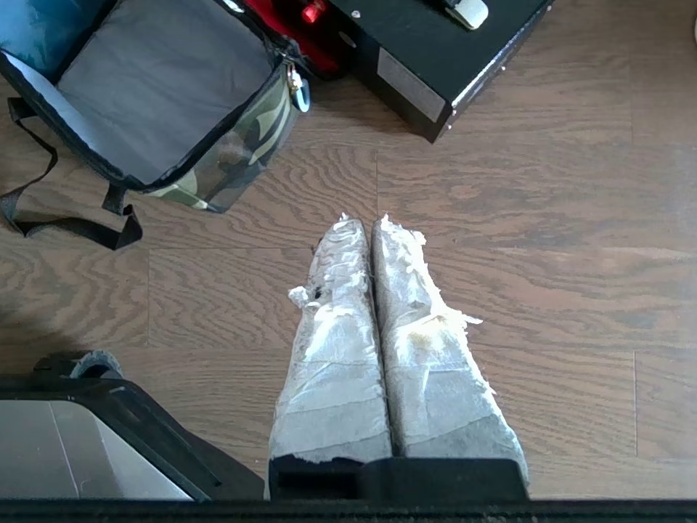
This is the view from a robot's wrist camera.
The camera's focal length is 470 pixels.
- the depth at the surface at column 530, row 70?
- ~59.5 centimetres
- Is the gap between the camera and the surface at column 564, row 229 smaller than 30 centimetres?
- no
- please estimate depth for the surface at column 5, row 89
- ~60.5 centimetres
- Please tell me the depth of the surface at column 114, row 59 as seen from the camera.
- ~60.0 centimetres
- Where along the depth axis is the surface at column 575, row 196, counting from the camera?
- ~58.5 centimetres
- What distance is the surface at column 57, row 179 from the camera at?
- ~60.1 centimetres
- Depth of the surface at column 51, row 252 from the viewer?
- ~59.6 centimetres
